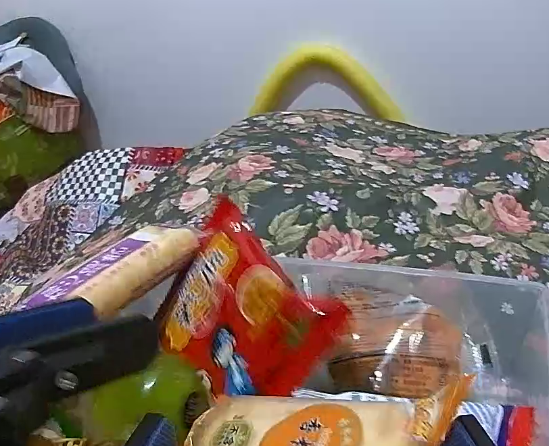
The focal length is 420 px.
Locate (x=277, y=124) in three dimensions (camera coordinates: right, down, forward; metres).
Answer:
(0.003, -0.149, 0.617)

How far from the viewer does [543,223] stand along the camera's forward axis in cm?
33.1

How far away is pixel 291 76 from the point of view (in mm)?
1306

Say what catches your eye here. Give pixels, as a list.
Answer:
- cup (138, 403)
- clear plastic bin (547, 308)

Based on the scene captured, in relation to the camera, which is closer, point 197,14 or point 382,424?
point 382,424

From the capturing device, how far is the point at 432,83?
120.9cm

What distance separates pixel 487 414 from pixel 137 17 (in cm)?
153.1

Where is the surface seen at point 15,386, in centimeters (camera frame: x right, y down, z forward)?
(-6.0, 3.3, 7.7)

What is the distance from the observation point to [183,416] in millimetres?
156

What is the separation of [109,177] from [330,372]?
2.653 feet

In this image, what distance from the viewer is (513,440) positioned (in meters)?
0.127

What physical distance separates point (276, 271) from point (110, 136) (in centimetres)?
162.1

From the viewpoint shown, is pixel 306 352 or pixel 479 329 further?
pixel 479 329

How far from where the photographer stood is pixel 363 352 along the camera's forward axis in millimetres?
162

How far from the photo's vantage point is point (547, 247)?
11.33 inches

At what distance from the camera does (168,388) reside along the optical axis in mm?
160

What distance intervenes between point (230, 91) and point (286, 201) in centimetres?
113.3

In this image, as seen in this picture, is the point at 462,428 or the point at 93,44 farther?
the point at 93,44
